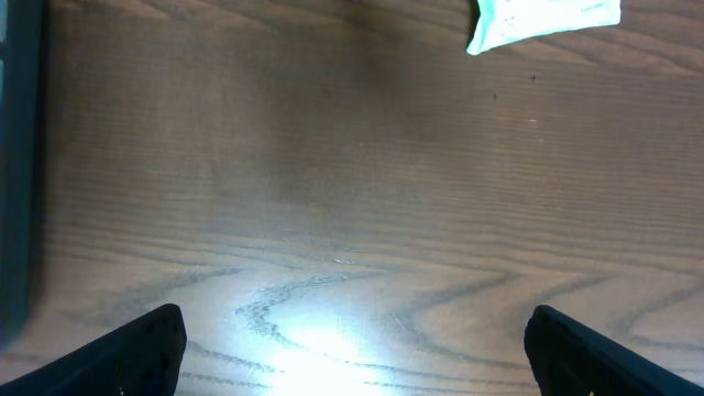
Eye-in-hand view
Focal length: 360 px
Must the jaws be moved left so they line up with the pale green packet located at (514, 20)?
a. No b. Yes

a

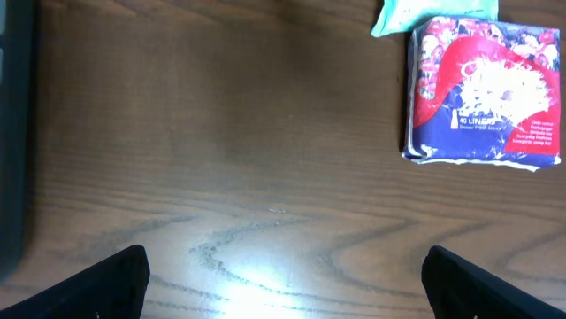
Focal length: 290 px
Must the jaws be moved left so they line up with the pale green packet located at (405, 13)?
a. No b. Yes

a

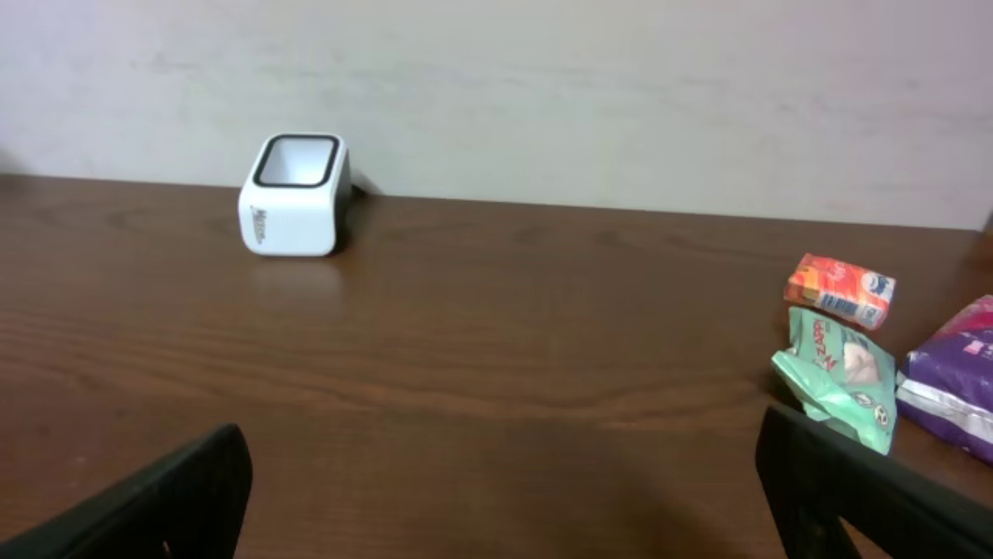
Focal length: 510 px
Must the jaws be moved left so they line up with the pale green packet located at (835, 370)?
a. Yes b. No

b

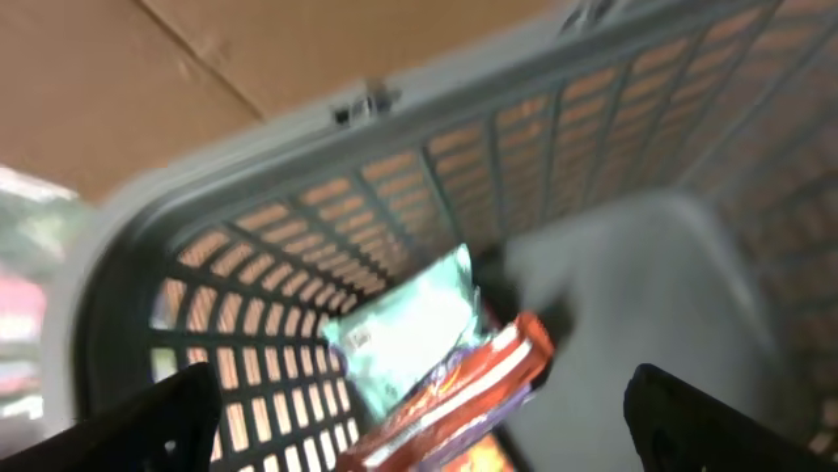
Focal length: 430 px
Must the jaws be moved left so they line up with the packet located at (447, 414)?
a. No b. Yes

a

